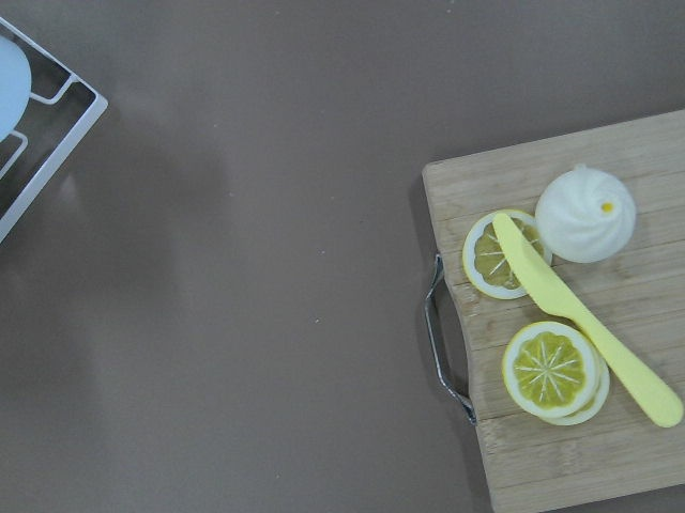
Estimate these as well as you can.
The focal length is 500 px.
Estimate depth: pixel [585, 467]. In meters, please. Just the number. 0.322
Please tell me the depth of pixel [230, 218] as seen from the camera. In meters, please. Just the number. 0.360
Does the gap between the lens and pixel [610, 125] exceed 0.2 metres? yes
